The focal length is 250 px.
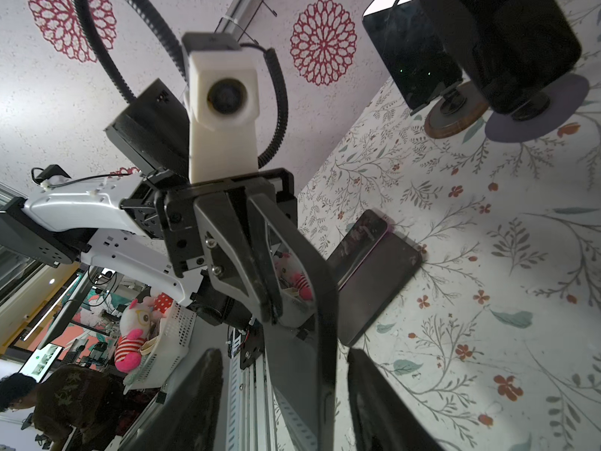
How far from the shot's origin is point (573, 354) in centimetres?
18.9

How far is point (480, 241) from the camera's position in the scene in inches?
10.73

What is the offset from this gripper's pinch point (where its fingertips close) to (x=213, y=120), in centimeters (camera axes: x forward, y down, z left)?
(4.5, -10.4, 4.3)

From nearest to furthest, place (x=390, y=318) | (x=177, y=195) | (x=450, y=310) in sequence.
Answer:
(x=177, y=195) < (x=450, y=310) < (x=390, y=318)

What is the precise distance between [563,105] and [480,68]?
0.103m

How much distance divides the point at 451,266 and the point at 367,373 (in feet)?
0.816

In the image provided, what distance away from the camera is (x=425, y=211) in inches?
13.62

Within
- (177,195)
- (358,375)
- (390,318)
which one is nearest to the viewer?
(358,375)

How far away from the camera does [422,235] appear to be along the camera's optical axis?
332 mm

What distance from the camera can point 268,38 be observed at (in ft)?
1.961

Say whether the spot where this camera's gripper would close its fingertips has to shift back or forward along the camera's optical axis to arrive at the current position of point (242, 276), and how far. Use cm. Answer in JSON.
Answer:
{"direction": "forward", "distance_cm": 3.2}

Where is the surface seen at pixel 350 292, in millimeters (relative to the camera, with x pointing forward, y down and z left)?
(369, 89, -70)

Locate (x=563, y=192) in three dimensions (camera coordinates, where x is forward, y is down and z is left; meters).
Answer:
(0.238, -0.028, -0.233)

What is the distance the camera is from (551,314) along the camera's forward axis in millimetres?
206

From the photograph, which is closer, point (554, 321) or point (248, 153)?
point (248, 153)

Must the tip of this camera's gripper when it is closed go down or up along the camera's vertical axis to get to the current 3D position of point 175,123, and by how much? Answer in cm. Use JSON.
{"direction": "up", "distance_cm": 12.9}

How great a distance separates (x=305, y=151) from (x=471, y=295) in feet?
1.882

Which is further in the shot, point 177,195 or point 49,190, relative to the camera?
point 49,190

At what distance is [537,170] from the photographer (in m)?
0.264

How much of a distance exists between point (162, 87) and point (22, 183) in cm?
76.2

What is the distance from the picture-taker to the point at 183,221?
162 millimetres

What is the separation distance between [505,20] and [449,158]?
155mm

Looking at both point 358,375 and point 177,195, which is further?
point 177,195

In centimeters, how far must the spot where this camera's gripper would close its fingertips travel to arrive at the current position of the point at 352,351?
2.6

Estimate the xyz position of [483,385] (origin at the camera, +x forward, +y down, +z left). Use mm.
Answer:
(217, 121, -147)

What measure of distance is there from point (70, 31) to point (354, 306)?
2.596 ft

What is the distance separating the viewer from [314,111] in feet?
2.278
